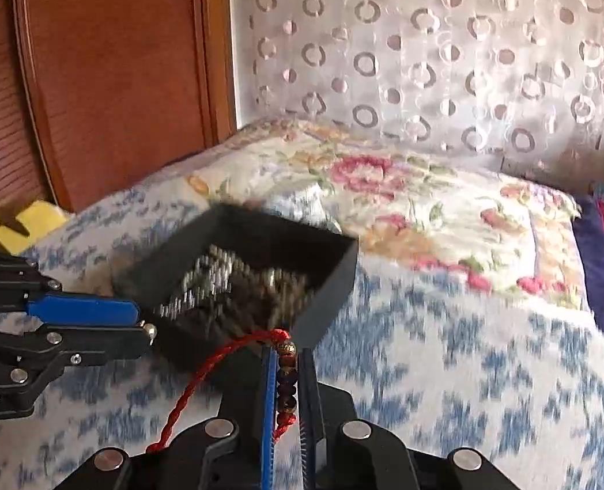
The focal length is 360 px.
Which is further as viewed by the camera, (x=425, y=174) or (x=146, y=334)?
(x=425, y=174)

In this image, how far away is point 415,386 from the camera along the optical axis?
0.214 m

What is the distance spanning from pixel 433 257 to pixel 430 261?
0.073 ft

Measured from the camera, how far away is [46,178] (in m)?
0.800

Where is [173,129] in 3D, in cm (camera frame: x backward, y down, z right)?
(-120.5, -43.2, -46.9)

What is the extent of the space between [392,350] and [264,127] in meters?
1.301

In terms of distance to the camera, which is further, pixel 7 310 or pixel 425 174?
pixel 425 174

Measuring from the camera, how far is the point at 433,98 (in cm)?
178.3

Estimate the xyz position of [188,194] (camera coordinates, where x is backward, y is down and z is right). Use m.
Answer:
(-0.918, -0.138, -0.304)

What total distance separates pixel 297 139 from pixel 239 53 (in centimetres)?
120.7

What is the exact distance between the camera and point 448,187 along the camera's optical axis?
1093 mm

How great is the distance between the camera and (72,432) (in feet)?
0.573

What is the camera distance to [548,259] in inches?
31.03

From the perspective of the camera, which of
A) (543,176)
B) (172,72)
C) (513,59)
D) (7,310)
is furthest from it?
(543,176)

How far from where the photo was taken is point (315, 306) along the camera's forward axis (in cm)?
20.5

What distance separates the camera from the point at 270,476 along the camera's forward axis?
0.226 feet

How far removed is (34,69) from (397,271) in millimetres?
958

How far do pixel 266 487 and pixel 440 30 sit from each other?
206.1 cm

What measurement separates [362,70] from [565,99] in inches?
46.26

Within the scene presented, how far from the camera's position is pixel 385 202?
3.279 ft

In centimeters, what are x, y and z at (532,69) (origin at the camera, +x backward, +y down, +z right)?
(-141.9, -95.4, 122.2)

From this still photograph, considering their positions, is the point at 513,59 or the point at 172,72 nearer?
the point at 172,72

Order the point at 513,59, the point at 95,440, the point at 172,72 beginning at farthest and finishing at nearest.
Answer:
the point at 513,59
the point at 172,72
the point at 95,440
